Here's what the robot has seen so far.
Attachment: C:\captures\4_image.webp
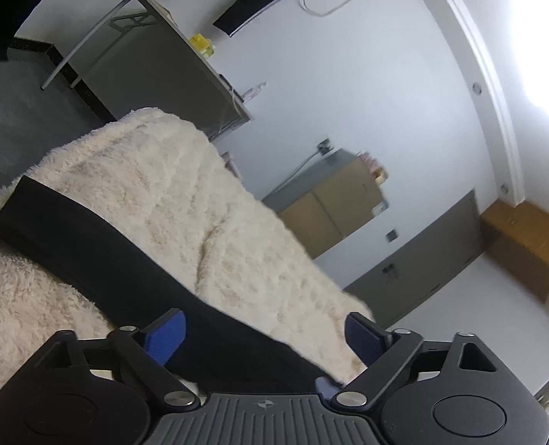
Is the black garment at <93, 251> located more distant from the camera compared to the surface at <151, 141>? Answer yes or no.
no
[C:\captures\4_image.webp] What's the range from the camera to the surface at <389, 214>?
2125 millimeters
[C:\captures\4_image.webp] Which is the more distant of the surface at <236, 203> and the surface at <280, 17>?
the surface at <280, 17>
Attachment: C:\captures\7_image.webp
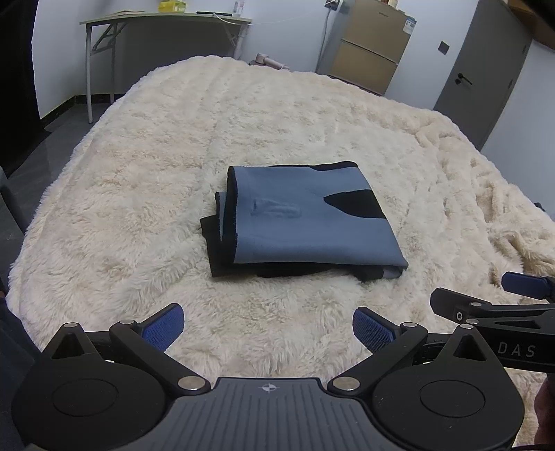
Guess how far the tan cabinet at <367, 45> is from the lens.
1020 millimeters
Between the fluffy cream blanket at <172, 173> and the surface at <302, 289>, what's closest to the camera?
the surface at <302, 289>
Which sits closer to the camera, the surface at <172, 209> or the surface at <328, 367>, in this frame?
the surface at <328, 367>
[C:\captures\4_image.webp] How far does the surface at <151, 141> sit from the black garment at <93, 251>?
322 millimeters
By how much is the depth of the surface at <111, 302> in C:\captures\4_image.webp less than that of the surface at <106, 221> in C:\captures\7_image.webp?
45 millimeters
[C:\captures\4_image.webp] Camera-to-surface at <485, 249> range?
2425 millimeters
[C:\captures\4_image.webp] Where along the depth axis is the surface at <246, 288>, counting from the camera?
499 millimeters
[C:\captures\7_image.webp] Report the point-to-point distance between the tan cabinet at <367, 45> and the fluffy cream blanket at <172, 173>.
1389 millimeters
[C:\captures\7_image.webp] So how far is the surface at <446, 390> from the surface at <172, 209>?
297 millimeters
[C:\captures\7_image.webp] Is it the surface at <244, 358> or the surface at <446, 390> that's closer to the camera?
the surface at <446, 390>
